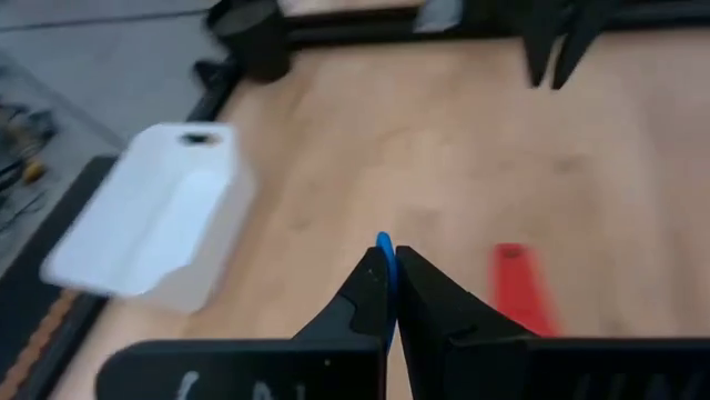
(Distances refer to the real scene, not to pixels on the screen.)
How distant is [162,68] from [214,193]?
2.57m

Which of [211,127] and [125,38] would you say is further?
[125,38]

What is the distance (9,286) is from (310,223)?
1951 millimetres

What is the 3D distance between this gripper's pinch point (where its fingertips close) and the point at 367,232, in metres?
0.27

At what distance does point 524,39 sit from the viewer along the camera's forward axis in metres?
0.15

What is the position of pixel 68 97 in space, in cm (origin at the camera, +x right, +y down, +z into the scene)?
(-212.5, -77.9, 260.5)

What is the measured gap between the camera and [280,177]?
45.0 centimetres

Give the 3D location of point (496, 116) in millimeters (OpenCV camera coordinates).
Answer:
(164, -103, 424)

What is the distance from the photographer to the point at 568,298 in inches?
11.78

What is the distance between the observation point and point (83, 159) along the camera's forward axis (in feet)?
7.00

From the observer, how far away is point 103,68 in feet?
8.93

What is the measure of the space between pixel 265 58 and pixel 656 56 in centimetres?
50.2

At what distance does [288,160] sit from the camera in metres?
0.46

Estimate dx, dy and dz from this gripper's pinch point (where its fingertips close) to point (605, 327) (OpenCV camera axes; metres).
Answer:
(0.186, 0.079, 0.172)

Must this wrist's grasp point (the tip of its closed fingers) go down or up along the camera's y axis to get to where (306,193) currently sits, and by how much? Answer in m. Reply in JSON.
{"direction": "up", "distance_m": 0.030}

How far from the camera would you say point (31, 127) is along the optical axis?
7.875 feet

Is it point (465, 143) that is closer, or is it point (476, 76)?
point (465, 143)

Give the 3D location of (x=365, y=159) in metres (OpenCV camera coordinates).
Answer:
(0.009, -0.053, 0.434)

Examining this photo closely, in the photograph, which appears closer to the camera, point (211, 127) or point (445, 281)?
point (445, 281)

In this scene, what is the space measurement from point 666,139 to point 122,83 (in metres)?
3.05

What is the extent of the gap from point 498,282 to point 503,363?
24.4 centimetres

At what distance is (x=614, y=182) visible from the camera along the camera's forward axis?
34.6cm

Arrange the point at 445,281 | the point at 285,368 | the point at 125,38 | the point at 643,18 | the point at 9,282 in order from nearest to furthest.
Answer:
1. the point at 285,368
2. the point at 445,281
3. the point at 643,18
4. the point at 9,282
5. the point at 125,38

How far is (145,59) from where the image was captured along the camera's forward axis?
2652 millimetres

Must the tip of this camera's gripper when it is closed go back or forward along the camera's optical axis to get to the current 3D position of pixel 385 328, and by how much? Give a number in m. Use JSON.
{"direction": "back", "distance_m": 0.046}

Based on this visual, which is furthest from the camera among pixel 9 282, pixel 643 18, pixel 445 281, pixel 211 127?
pixel 9 282

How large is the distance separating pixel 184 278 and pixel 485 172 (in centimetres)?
31.9
